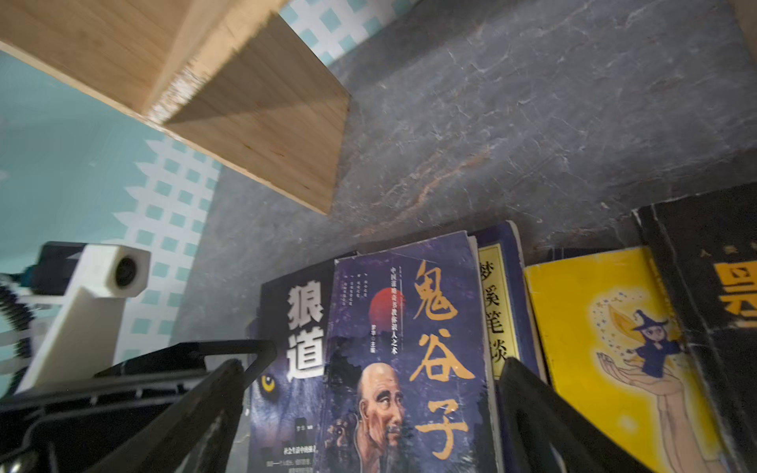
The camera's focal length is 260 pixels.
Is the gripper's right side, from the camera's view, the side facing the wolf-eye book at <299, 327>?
no

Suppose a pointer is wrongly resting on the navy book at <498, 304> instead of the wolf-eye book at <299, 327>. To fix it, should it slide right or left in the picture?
left

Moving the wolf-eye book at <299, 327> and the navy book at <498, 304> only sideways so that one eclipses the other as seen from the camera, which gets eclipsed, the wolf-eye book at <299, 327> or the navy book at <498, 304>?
the wolf-eye book

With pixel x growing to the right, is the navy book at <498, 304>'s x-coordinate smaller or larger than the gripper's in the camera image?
larger

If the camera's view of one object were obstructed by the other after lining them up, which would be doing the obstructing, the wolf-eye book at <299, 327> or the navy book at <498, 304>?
the navy book

